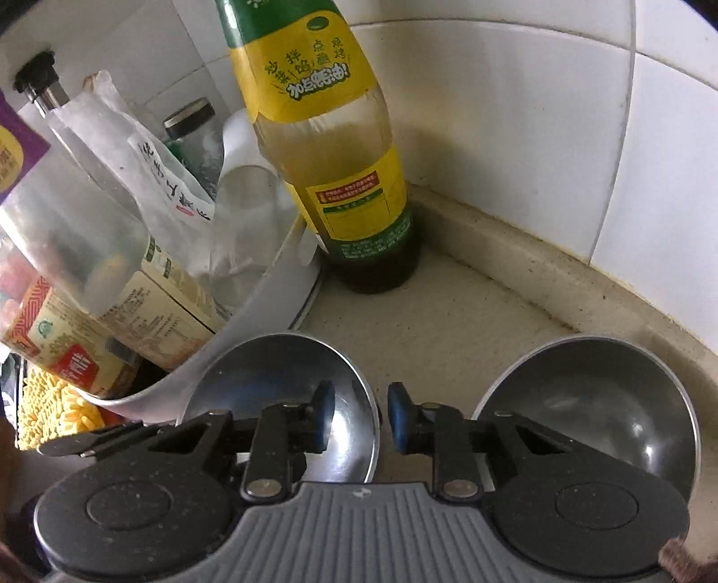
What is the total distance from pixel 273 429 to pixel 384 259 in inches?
5.79

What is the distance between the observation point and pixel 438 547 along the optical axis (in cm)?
4.2

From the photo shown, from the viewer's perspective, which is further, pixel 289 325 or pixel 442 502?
pixel 289 325

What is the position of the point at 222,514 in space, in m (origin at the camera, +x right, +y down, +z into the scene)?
(-0.024, 0.035, 0.046)

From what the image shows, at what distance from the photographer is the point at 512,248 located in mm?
180

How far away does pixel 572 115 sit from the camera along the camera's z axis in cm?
10.3

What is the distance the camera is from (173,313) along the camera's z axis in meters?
0.161

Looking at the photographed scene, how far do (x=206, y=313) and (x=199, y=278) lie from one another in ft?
0.097

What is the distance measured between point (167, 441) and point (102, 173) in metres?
0.156

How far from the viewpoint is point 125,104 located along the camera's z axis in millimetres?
186

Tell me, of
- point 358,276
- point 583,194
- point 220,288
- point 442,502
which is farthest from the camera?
point 358,276

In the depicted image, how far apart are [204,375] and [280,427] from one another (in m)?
0.122

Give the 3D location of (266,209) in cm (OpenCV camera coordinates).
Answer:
(-6.6, -7.1, 21.8)

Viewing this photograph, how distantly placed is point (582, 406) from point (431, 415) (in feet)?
0.311

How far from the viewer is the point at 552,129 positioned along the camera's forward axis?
0.117 m

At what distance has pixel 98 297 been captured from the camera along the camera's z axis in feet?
0.426

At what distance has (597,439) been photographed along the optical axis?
12.5cm

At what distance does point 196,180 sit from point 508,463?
0.966ft

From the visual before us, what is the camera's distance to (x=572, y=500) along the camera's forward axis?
0.047m

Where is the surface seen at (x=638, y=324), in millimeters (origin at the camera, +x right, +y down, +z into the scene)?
(149, 7, 132)

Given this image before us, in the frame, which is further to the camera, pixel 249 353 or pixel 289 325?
pixel 289 325

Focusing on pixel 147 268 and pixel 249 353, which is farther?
pixel 249 353

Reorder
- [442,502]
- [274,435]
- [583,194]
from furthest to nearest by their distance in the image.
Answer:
[583,194]
[274,435]
[442,502]
